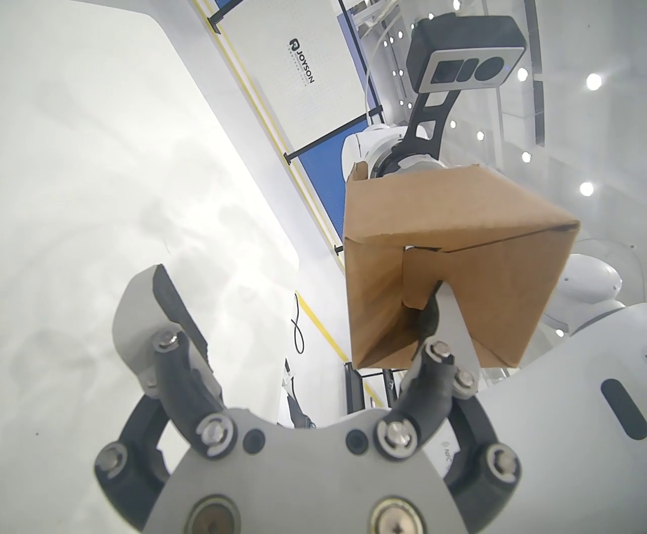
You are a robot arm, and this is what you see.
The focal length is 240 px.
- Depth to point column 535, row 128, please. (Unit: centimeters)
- 379.4 centimeters
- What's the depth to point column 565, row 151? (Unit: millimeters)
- 3442 millimeters
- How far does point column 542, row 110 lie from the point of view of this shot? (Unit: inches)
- 140.5 inches
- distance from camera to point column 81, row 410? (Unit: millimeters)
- 172 millimeters
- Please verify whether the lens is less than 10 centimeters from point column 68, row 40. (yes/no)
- no
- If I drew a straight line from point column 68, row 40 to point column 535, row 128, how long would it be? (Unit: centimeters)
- 586.2 centimeters
